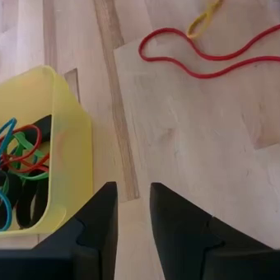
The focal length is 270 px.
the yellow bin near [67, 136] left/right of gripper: Left
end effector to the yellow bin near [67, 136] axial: 0.092 metres
